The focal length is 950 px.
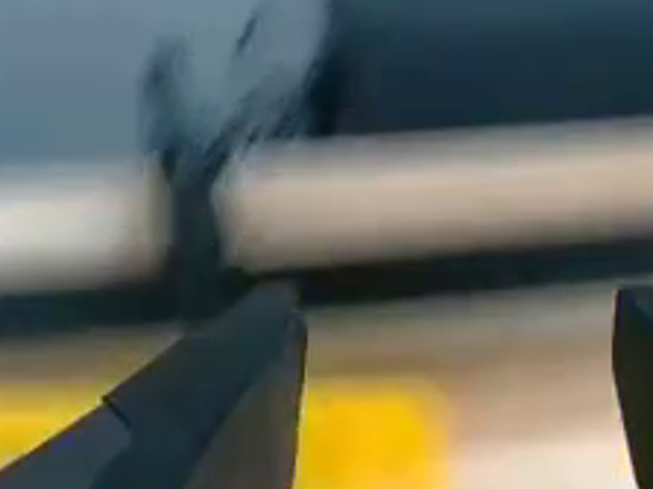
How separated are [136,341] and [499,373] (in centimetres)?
9.8

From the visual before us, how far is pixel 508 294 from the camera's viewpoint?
0.263 metres

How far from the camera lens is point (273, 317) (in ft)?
0.309

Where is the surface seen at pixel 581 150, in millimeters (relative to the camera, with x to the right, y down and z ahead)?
(72, -26, 261)

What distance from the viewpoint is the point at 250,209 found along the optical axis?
9.71 inches

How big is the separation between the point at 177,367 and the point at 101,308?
17.1cm

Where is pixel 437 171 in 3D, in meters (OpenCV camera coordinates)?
(0.030, -0.020, 0.254)

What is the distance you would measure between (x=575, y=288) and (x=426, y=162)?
0.183ft

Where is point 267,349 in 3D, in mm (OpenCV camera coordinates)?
(-5, 9, 86)

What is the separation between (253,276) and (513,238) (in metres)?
0.071

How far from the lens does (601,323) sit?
26.6 cm

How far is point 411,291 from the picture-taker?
25.8 cm

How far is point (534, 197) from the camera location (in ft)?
0.834

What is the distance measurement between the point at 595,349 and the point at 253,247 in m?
0.100

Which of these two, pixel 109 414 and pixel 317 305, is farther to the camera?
pixel 317 305

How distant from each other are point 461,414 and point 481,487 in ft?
0.065

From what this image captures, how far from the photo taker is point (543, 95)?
0.286 metres

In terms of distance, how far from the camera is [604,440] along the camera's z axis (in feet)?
0.862

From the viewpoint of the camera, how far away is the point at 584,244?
25.9 cm
